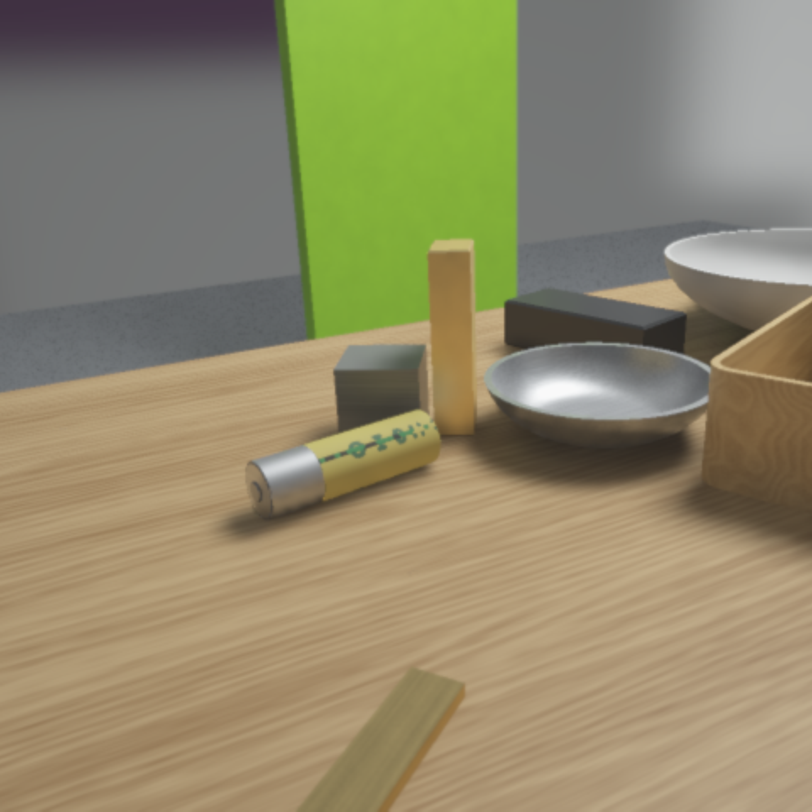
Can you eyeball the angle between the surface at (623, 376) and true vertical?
47°

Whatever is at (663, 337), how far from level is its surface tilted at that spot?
90°

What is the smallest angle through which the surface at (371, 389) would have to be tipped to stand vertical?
0°

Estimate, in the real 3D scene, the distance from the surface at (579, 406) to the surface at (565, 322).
8 cm

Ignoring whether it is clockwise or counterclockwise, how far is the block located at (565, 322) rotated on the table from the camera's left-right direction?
49°

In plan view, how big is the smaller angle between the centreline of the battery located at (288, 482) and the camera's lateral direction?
35°

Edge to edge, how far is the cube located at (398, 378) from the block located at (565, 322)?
10 cm

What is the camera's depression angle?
21°

